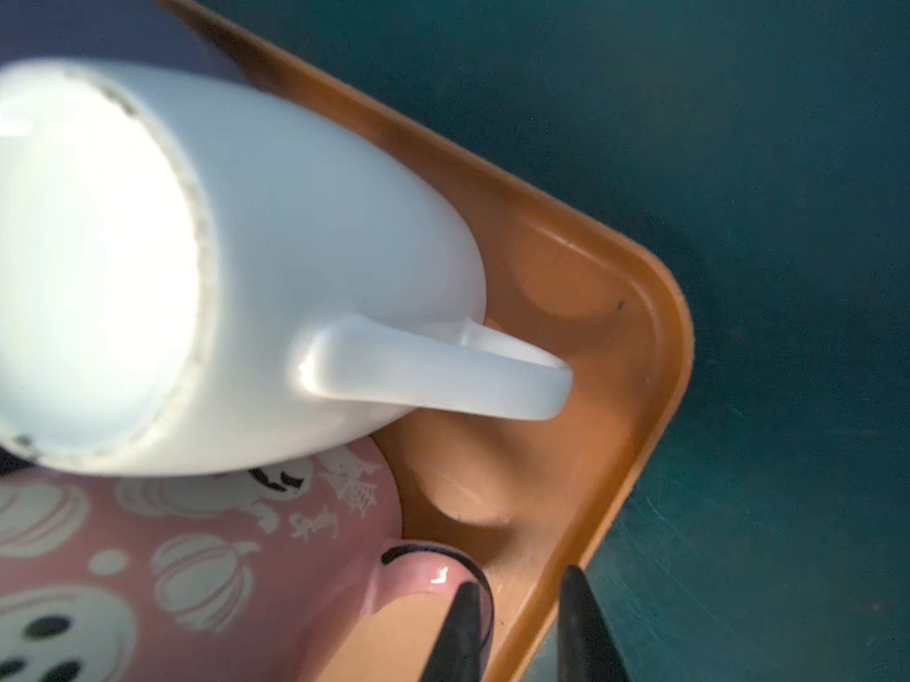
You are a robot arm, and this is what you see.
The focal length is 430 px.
1. how far from the white mug at (198,287) are the gripper tips right now
(Unit: cm)
8
2. how far from the pink mug at (113,623) are the gripper tips right now
(Unit: cm)
7
3. how far from the handle at (491,374) are the gripper tips right now
(Unit: cm)
5
